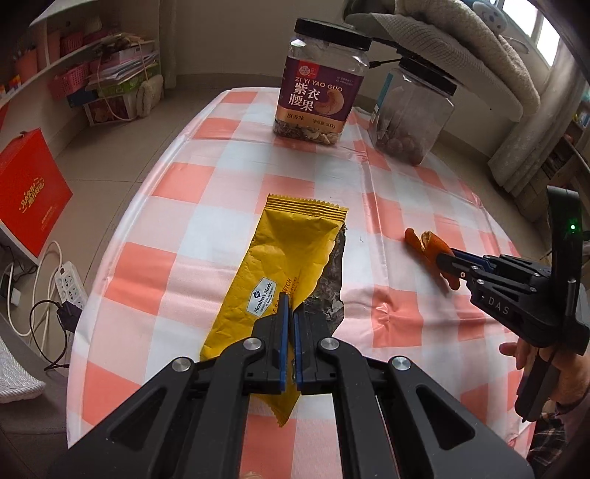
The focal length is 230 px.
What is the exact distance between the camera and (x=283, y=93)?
0.231m

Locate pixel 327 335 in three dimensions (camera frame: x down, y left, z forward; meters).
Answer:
(0.037, -0.015, 0.085)

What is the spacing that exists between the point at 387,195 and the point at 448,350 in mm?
190

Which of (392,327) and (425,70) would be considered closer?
(392,327)

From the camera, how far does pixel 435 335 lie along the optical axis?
0.171 meters

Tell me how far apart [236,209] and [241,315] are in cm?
11.8

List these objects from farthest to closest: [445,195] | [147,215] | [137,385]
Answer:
[445,195] > [147,215] > [137,385]

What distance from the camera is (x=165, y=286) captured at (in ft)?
0.518

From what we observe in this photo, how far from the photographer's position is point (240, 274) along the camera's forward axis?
0.413 feet

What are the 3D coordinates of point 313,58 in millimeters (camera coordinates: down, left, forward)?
(-202, -25, 185)

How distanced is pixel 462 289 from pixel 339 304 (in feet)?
0.638

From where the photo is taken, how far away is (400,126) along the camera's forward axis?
0.898 ft

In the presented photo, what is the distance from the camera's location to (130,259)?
162 millimetres

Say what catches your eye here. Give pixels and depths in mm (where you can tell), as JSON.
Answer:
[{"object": "peel", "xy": [424, 241], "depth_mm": 203}, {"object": "pink-and-white checked tablecloth", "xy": [207, 228], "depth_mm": 192}, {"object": "red box", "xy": [31, 217]}, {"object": "yellow snack wrapper", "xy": [280, 254], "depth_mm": 130}, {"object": "purple-labelled cashew jar", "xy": [317, 88], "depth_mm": 219}]

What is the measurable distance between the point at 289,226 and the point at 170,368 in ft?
0.315

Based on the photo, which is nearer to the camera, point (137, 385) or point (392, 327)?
point (137, 385)

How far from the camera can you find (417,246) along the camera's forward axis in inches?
8.37

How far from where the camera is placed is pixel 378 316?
0.570 ft
